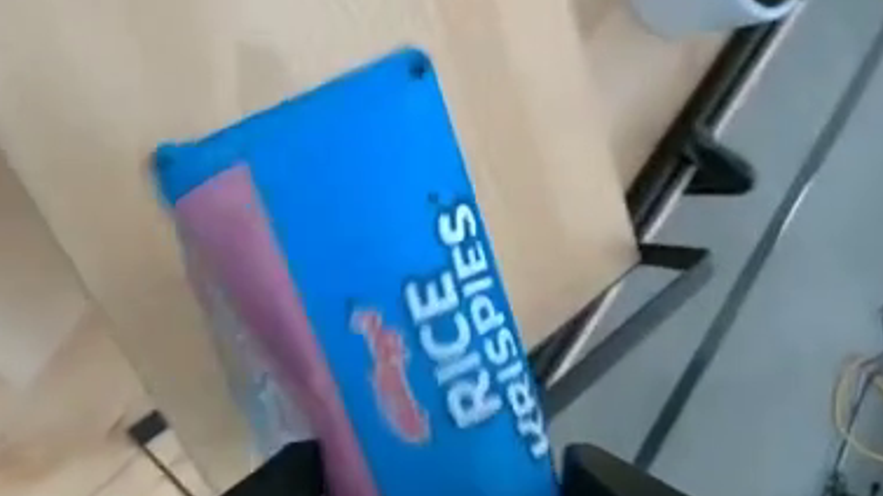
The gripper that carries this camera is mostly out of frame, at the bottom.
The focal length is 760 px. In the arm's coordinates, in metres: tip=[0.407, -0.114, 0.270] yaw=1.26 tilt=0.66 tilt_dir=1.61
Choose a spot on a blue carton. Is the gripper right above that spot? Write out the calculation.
Blue carton: at (364, 345)
Going straight down, the gripper lands at: (440, 475)
Gap right in the picture ≈ -0.017 m
Gap up in the picture ≈ 0.022 m
Picture right, in the arm's axes = (cos(yaw), sin(yaw)) = (cos(1.26), sin(1.26)) = (0.306, 0.952)
Picture up, in the arm's axes = (-sin(yaw), cos(yaw)) = (-0.952, 0.306)
Move = gap right * picture right + gap up * picture up = -0.017 * (0.306, 0.952) + 0.022 * (-0.952, 0.306) = (-0.026, -0.009) m
Goal = tip + move = (0.407, -0.114) + (-0.026, -0.009) = (0.381, -0.123) m
Length of the move = sqrt((-0.026)^2 + (-0.009)^2) = 0.028 m
Lined up (within 0.02 m)? 0.028 >= 0.02, so no
